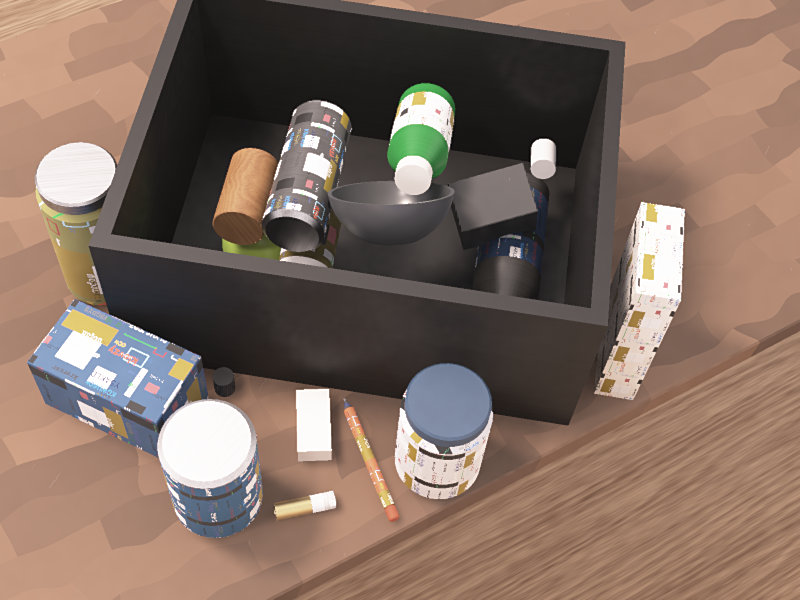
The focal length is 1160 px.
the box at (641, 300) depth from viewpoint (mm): 904
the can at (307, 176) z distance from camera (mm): 960
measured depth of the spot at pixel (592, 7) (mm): 1299
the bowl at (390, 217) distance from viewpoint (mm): 914
